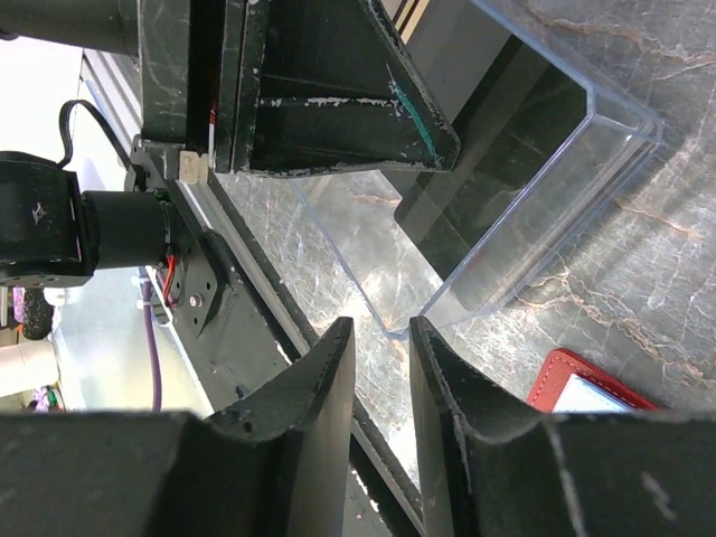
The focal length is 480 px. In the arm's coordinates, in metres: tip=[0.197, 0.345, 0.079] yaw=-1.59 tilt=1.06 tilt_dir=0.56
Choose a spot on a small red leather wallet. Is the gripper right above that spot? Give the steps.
Small red leather wallet: pixel (574, 388)
Spot straight below the gripper: (498, 303)
Offset right in the image ≈ 0.035 m
Offset up in the image ≈ -0.027 m
Image right, in the arm's axes = (cos(yaw), sin(yaw)) = (cos(-1.59), sin(-1.59)) = (-0.019, -1.000)
Image up, in the arm's axes = (-sin(yaw), cos(yaw)) = (1.000, -0.019)
Move = offset right · image right + offset up · image up = 0.035 · (-0.019, -1.000) + (-0.027) · (1.000, -0.019) = (-0.028, -0.034) m
Goal = tip + move = (0.197, 0.345) + (-0.028, -0.034) = (0.169, 0.311) m
Distance to move = √((-0.028)² + (-0.034)²) = 0.044 m
Lined up (within 0.02 m)? 0.044 ≥ 0.02, so no
